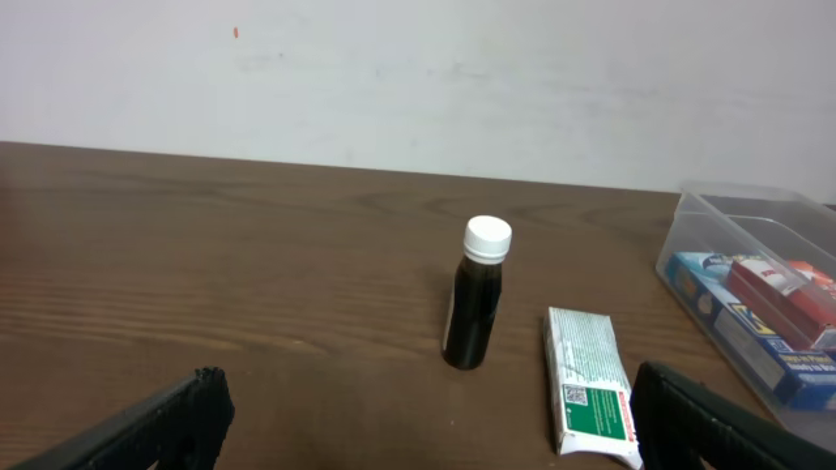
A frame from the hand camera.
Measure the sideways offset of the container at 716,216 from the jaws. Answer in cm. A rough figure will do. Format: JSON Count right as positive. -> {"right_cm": 25}
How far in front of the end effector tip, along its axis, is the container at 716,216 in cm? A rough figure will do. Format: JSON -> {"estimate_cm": 26}
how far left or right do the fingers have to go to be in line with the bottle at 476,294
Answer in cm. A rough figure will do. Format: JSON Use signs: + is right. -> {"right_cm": 4}
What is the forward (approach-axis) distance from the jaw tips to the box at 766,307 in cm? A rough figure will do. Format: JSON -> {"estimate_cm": 19}
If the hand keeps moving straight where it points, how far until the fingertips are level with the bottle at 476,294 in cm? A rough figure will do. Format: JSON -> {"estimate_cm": 17}
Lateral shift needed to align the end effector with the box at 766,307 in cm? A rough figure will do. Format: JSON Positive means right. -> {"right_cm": 26}
